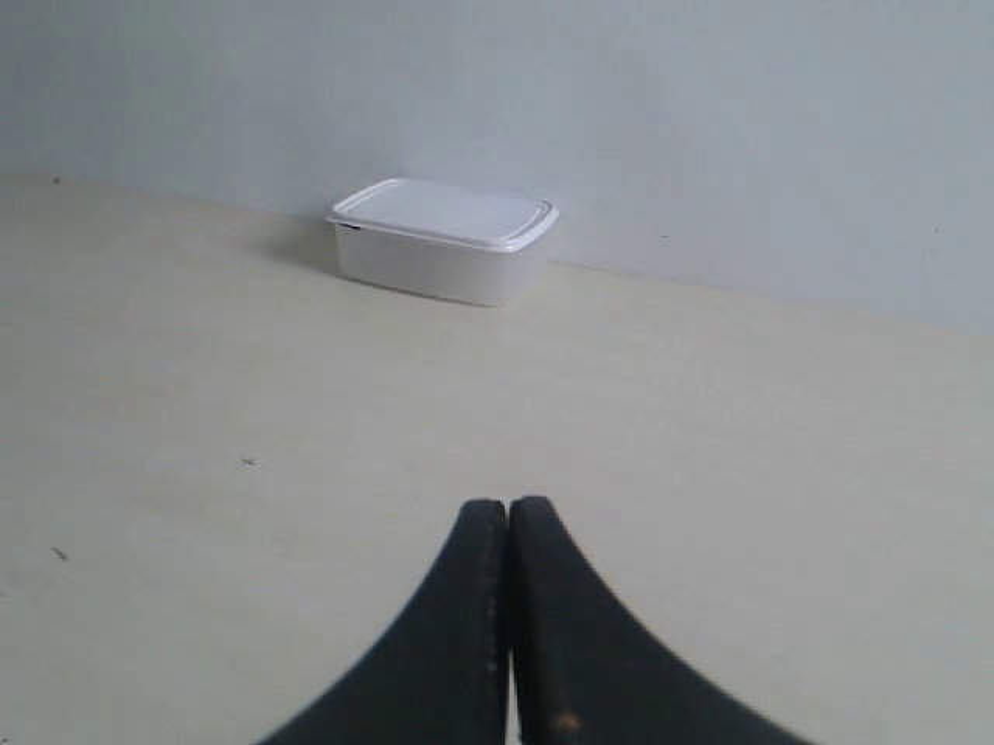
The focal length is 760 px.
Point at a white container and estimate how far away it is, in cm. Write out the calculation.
Position in the image: (412, 236)
Endpoints: (336, 225), (545, 257)
Size in the image = √((545 - 336)² + (257 - 225)²) = 211 px
Actual size ≈ 18.7 cm
Distance from the camera = focal length × actual size / size in the image = 760 × 18.7 / 211 = 67.4 cm
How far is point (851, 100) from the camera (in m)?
0.587
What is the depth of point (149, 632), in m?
0.352
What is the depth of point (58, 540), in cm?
39.9
